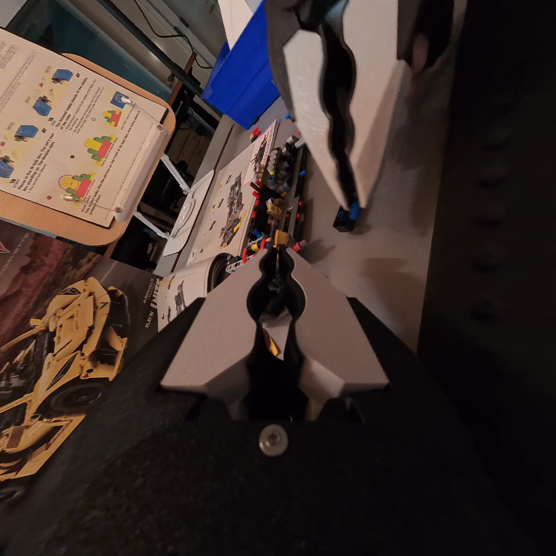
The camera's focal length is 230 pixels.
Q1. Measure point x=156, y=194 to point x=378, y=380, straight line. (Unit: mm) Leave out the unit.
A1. 2395

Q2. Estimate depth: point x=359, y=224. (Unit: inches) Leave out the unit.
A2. 7.3

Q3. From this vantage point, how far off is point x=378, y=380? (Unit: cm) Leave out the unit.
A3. 6.6

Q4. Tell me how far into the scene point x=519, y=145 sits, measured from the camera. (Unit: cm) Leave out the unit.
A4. 10.8

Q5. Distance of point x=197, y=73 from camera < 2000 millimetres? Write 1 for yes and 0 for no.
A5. 0

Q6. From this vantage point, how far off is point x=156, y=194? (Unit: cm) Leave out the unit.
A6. 205.3

